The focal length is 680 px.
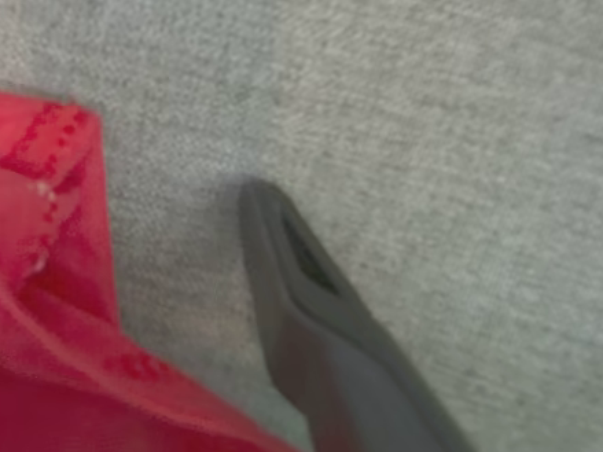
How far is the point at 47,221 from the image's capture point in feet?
0.281

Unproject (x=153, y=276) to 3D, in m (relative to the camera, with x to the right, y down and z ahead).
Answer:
(-0.021, 0.008, 0.097)

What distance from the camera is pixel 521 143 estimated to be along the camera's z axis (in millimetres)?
102

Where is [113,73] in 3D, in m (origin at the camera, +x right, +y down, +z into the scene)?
(-0.024, -0.020, 0.088)

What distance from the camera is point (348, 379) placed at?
7.9 cm

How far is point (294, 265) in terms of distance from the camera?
8.7 cm

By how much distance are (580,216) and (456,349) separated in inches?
0.96

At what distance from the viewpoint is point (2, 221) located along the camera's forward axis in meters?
0.081

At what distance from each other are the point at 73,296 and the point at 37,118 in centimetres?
2.6

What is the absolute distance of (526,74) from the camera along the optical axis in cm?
9.9

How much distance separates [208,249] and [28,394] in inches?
1.36

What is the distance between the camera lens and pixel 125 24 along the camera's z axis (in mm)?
87

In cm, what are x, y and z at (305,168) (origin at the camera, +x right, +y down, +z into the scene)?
(0.0, -0.8, 9.7)

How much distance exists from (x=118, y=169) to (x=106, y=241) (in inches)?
0.40

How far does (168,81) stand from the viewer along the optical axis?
9.0 centimetres

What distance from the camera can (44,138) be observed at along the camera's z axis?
0.085m

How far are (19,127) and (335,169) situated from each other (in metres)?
0.043
